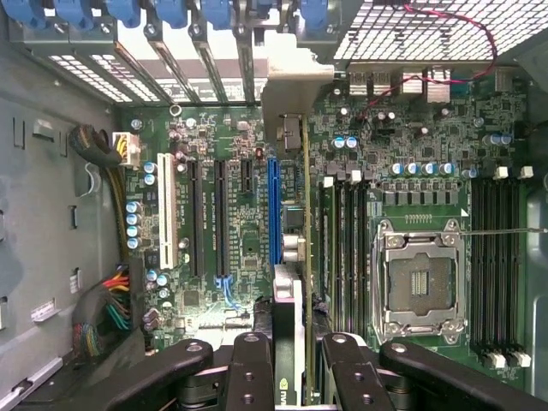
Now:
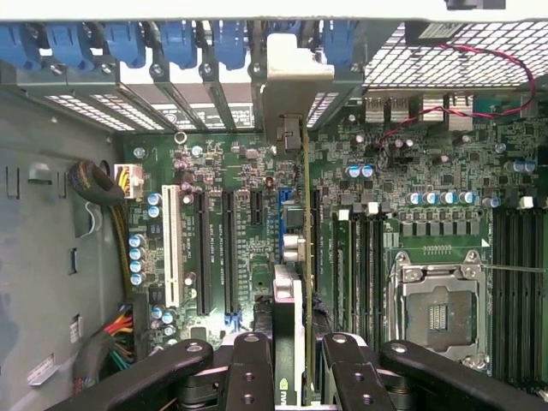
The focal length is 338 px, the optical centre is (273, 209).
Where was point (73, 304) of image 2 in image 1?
[72, 257]
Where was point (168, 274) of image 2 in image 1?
[162, 237]
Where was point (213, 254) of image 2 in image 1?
[206, 221]
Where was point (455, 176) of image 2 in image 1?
[435, 149]
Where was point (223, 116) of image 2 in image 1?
[215, 88]
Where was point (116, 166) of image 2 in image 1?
[115, 134]
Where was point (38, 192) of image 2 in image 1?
[41, 146]
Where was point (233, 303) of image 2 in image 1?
[224, 267]
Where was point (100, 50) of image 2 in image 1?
[99, 11]
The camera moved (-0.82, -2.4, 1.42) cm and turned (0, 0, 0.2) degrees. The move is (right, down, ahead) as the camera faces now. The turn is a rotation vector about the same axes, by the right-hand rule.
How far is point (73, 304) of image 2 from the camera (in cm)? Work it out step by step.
In image 1: (72, 257)
Lens distortion: small
Corrected for the turn = (72, 257) rotated by (0, 0, -0.2) degrees = (72, 258)
Shift in y = 258 − 304 = -46 px
Pixels from centre = 258 − 209 = 49 px
Depth = (focal length × move down − pixels from centre × move ahead) / shift = (338 × (-2.4) − 49 × 1.42) / (-46) = (-811.2 − 69.58) / (-46) = -880.78 / (-46) = 19.1 cm
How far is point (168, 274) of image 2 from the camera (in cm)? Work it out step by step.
In image 1: (162, 237)
Lens distortion: small
Corrected for the turn = (162, 237) rotated by (0, 0, -0.2) degrees = (162, 237)
Shift in y = 237 − 274 = -37 px
Pixels from centre = 237 − 209 = 28 px
Depth = (focal length × move down − pixels from centre × move ahead) / shift = (338 × (-2.4) − 28 × 1.42) / (-37) = (-811.2 − 39.76) / (-37) = -850.96 / (-37) = 23.0 cm
